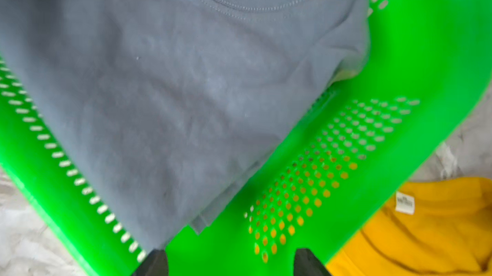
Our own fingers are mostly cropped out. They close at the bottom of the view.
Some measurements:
| horizontal and vertical gripper correction for the yellow t-shirt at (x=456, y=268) (centimetres; use signs: + is right and up) | (18.2, -9.2) |
| fingertips to the yellow t-shirt along approach axis (centimetres) | 6.0 |
